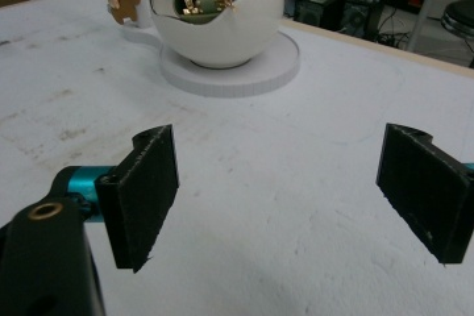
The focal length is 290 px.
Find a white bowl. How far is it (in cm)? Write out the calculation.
Location: (219, 44)
Edges: (161, 34), (274, 34)
Size in the image = 274 - 161 = 113 px
True size ≈ 11.2 cm
Depth = focal length * true size / size in the image = 290 * 11.2 / 113 = 28.7 cm
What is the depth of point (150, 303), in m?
0.15
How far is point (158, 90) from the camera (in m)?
0.30
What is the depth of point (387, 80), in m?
0.32
